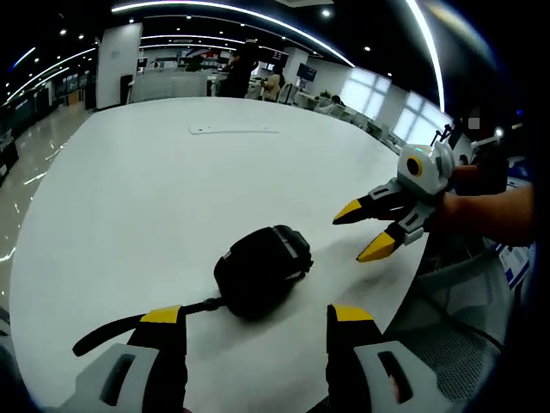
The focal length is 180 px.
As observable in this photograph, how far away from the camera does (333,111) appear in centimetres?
301.7

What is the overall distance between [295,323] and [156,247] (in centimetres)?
18.2

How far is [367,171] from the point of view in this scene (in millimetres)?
540

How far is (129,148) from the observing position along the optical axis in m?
0.321

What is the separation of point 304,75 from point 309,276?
5.814 m

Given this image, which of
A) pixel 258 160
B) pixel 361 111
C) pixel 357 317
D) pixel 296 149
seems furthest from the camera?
pixel 361 111

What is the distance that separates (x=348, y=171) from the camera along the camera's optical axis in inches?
18.90

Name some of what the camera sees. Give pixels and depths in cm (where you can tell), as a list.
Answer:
- tape measure (260, 268): 13.1 cm
- thin black strap (137, 324)

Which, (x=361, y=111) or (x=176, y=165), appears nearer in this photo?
(x=176, y=165)

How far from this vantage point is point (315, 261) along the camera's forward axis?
235 millimetres

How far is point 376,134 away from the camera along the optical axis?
3082 mm

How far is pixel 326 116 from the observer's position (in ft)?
3.865

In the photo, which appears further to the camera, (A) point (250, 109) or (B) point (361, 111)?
(B) point (361, 111)

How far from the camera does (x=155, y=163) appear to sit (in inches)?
11.86

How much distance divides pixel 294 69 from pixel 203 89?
16.274 ft

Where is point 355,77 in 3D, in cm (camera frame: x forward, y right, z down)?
(396.1, 292.9, -453.0)

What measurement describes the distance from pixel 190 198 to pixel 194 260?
10.7 centimetres

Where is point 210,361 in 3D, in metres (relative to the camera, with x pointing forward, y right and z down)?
(0.124, -0.050, 0.132)
